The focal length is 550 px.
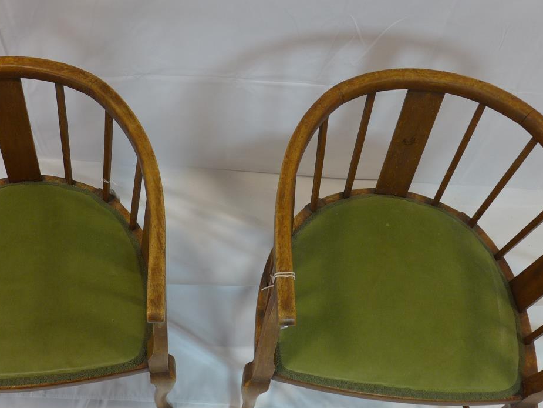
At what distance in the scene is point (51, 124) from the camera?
135 centimetres

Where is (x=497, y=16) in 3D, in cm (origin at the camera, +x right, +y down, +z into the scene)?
(43, -36, 112)

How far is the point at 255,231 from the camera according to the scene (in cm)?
145

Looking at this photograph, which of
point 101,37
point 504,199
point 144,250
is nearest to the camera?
point 144,250

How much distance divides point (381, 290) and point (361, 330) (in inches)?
3.4

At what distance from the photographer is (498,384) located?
95 cm

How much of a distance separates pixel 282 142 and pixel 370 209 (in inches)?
16.3

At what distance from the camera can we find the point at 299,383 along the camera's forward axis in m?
0.92

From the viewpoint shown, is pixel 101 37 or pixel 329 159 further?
pixel 329 159

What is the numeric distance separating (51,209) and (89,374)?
0.33m

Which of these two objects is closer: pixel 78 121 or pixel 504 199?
pixel 78 121

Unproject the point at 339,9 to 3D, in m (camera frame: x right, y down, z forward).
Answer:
(0.13, -0.37, 1.09)

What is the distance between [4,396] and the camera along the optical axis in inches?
46.2

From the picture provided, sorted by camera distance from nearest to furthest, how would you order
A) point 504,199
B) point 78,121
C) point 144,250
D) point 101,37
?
point 144,250
point 101,37
point 78,121
point 504,199

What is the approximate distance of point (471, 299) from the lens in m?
1.01

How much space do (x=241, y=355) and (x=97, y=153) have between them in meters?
0.65

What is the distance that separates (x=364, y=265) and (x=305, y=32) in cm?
48

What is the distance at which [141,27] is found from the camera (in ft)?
3.66

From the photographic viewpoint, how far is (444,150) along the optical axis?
1.47 metres

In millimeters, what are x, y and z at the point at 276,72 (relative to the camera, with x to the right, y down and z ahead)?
(8, -288, 1231)

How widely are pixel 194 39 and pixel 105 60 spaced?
0.67 feet

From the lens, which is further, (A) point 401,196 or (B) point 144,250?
(A) point 401,196

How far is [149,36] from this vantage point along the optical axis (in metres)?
1.14
